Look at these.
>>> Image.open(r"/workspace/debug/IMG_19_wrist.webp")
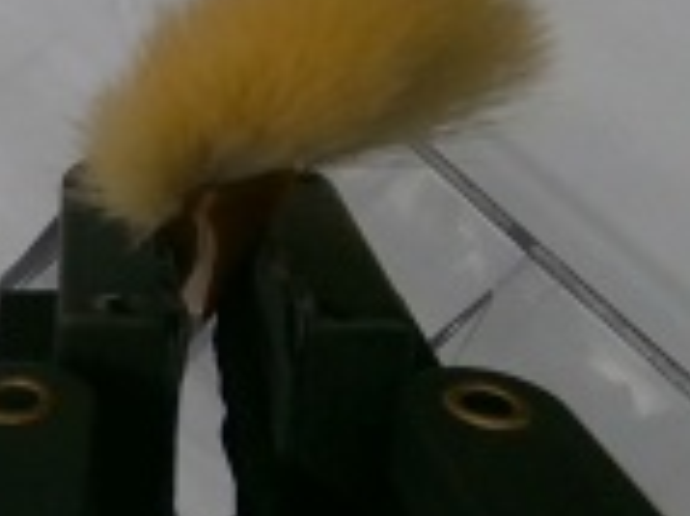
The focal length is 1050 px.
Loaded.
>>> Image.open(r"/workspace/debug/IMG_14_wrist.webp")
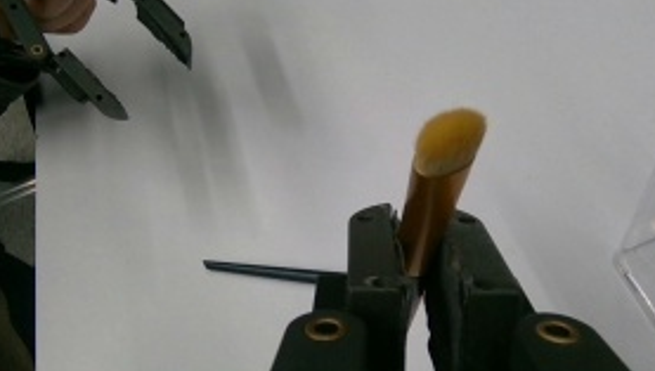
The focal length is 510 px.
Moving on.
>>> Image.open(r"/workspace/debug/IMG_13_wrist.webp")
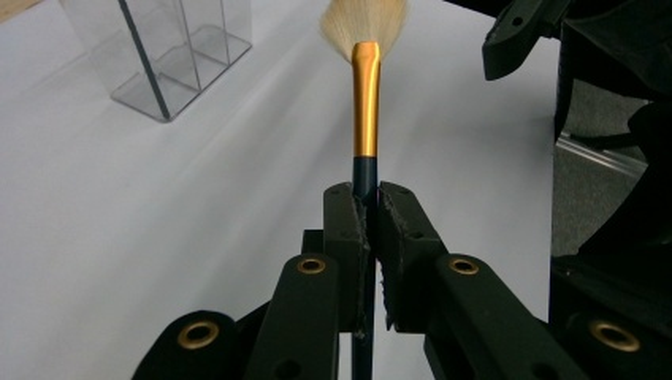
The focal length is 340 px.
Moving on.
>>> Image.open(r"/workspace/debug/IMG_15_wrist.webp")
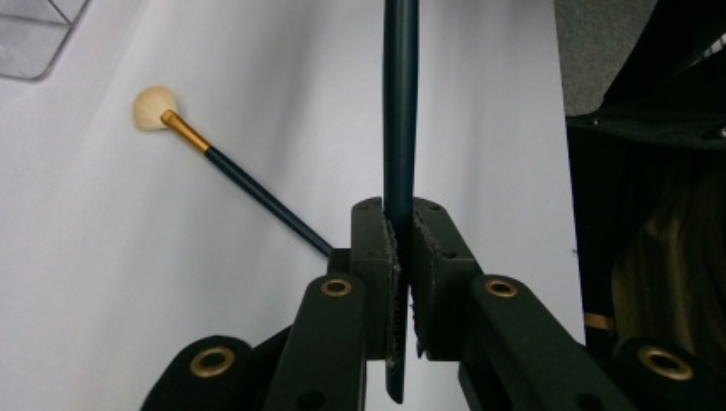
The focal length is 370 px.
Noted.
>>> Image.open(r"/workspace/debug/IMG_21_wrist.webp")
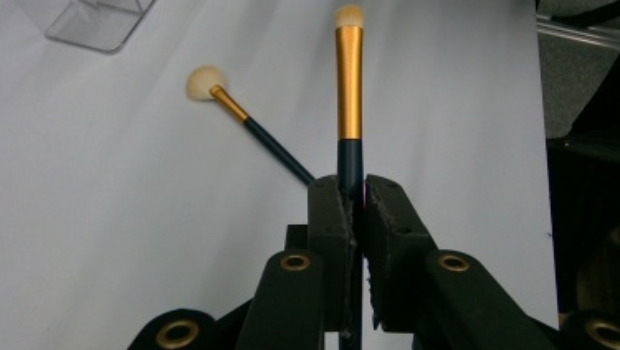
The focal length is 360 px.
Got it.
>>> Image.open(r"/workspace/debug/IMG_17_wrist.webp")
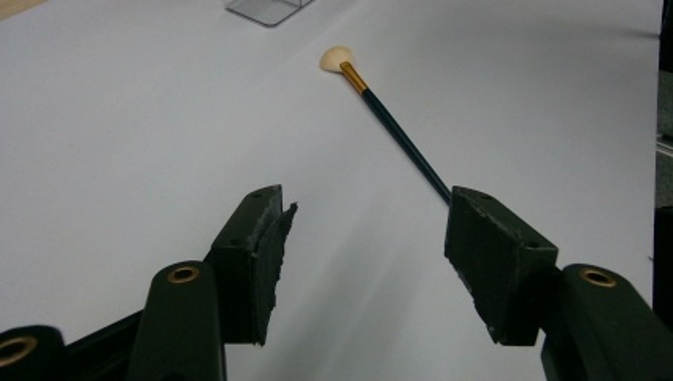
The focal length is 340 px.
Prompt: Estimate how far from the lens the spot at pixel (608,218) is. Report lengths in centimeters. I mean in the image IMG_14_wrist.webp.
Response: 25.1

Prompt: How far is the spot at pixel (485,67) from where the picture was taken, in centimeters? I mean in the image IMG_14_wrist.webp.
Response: 32.8

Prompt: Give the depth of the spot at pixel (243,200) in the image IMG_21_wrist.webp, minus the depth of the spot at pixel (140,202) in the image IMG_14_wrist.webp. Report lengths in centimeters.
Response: -13.4

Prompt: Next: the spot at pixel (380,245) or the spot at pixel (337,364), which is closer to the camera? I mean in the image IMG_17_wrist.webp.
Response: spot at pixel (337,364)

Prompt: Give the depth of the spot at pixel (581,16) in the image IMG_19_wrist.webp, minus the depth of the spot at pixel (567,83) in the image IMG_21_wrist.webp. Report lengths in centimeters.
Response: -91.2

